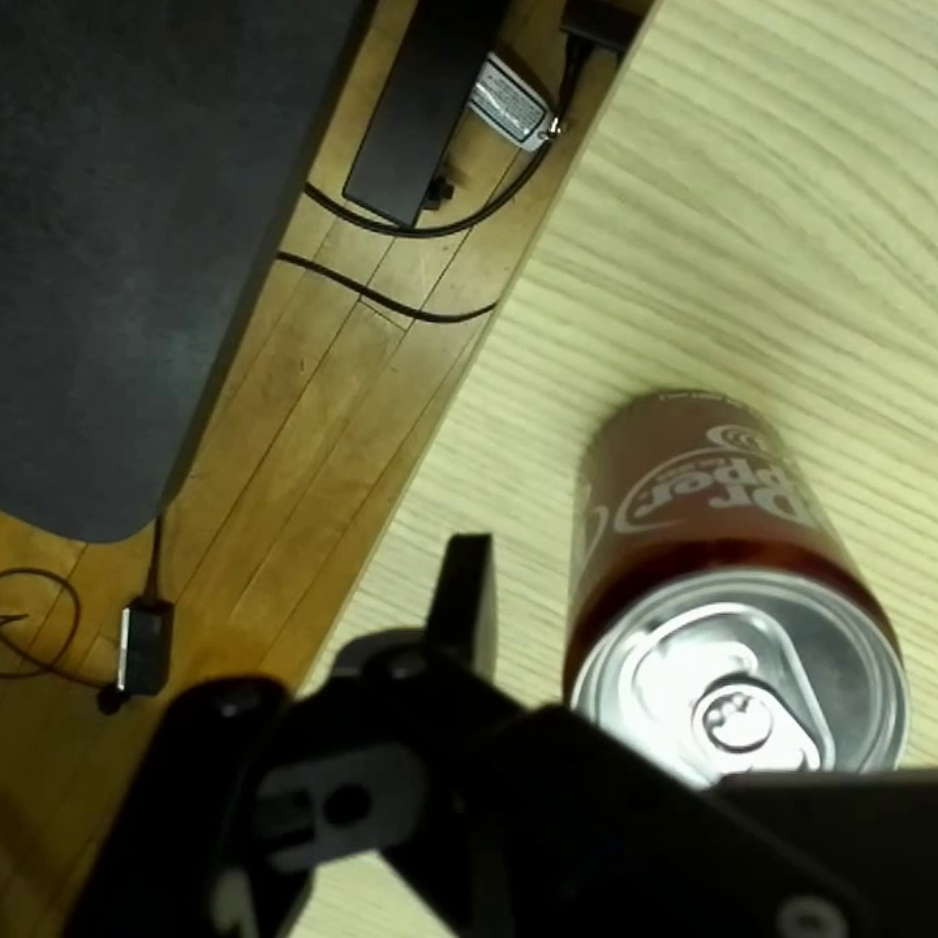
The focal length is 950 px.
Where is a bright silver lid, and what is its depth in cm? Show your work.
Pixel: (740, 679)
Endpoints: (573, 689), (898, 660)
Span in the image = √((898 − 573)² + (689 − 660)²) = 326 px
Real span ≈ 5.1 cm
Depth = focal length × real span / span in the image = 950 × 5.1 / 326 = 14.9 cm
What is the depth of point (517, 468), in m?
0.249
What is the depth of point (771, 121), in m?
0.220
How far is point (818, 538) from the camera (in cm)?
15.8
